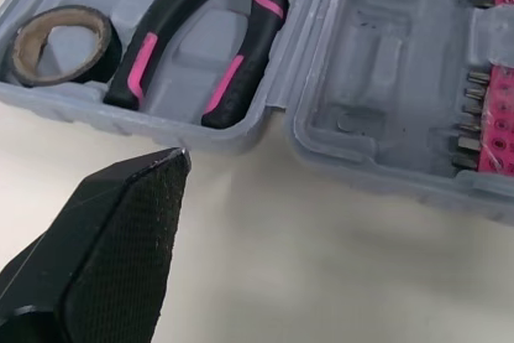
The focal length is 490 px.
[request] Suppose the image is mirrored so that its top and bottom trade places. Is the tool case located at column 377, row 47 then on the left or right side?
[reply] Right
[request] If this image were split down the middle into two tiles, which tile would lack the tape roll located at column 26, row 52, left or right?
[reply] Right
